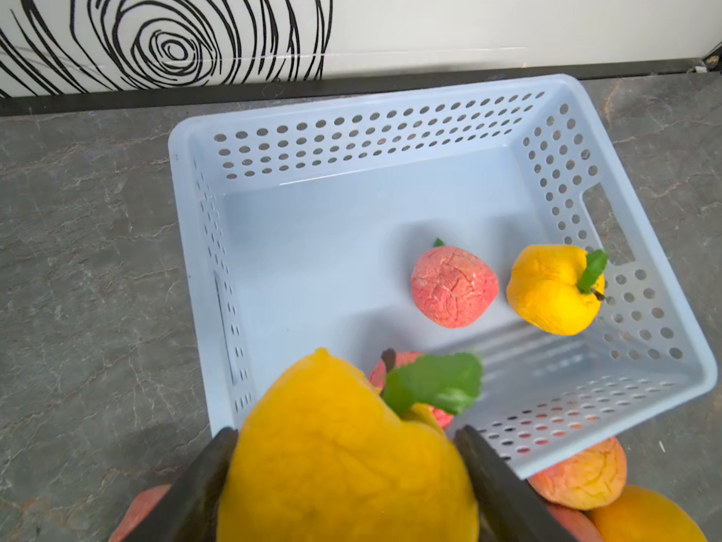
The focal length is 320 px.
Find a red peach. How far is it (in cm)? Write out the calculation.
Pixel: (453, 282)
Endpoints: (426, 316), (475, 256)
Apparent size = sqrt((475 - 426)**2 + (316 - 256)**2) = 77 px
Physical size ~ 5.8 cm
Distance = focal length * physical size / apparent size = 320 * 5.8 / 77 = 24.1 cm
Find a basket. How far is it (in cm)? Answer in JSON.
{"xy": [317, 191], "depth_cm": 29.7}
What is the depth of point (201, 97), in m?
0.328
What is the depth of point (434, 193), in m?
0.319
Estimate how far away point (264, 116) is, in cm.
22.1
